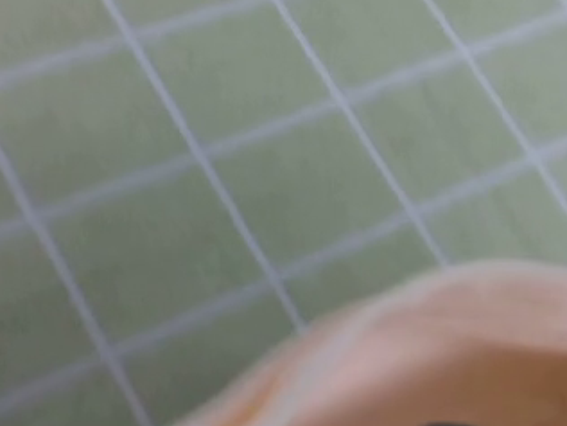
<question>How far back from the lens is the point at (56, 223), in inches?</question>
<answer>11.7in</answer>
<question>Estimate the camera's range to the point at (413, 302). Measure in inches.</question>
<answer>7.4in</answer>
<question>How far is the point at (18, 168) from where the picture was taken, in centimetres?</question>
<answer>30.1cm</answer>
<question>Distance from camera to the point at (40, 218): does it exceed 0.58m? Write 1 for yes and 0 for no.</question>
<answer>0</answer>
